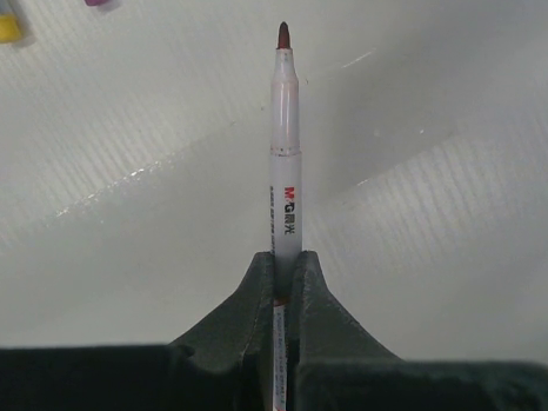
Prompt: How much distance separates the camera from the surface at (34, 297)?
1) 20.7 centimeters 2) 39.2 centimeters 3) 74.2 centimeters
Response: 1) 20.7 centimeters

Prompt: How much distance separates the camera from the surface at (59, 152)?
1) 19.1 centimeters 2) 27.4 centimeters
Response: 1) 19.1 centimeters

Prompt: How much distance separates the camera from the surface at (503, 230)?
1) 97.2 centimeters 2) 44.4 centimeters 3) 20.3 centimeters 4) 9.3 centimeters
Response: 3) 20.3 centimeters

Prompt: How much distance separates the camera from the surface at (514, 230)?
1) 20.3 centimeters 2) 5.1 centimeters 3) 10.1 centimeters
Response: 1) 20.3 centimeters

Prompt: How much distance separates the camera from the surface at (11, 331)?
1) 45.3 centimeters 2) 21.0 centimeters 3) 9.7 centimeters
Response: 2) 21.0 centimeters

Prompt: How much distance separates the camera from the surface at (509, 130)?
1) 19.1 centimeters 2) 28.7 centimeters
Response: 1) 19.1 centimeters

